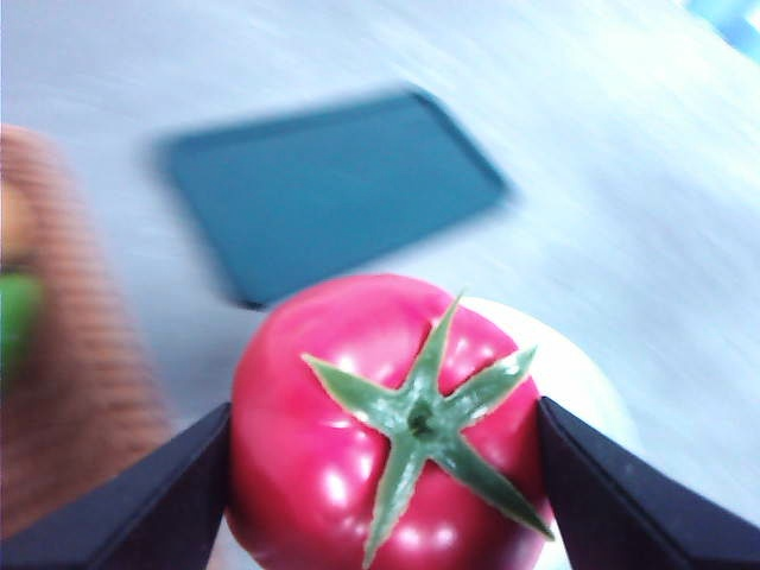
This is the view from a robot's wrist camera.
measured depth of the tomato at (310, 462) ... 9 centimetres
